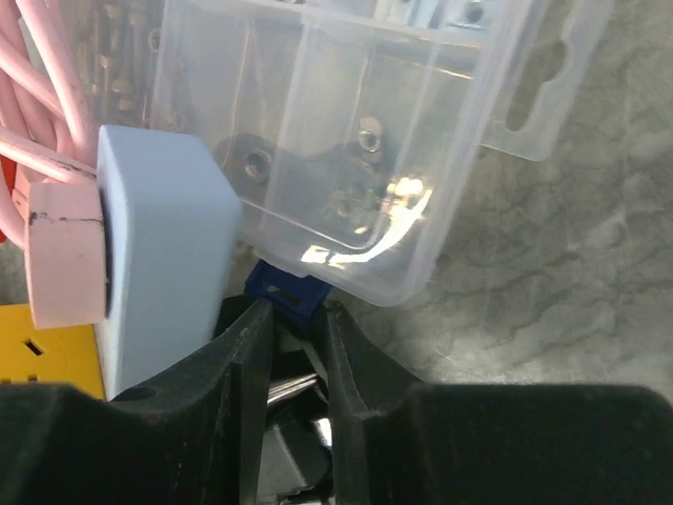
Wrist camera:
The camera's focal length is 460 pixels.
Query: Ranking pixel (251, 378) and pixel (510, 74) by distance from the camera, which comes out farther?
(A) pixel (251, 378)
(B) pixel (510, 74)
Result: B
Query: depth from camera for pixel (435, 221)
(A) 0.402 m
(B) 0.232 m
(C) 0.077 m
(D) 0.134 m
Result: D
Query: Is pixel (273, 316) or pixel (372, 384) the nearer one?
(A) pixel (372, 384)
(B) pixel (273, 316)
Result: A
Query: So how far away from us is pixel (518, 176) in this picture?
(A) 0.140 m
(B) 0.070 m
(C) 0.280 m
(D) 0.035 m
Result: A
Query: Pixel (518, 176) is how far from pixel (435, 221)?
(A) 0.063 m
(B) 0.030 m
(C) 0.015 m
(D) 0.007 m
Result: B
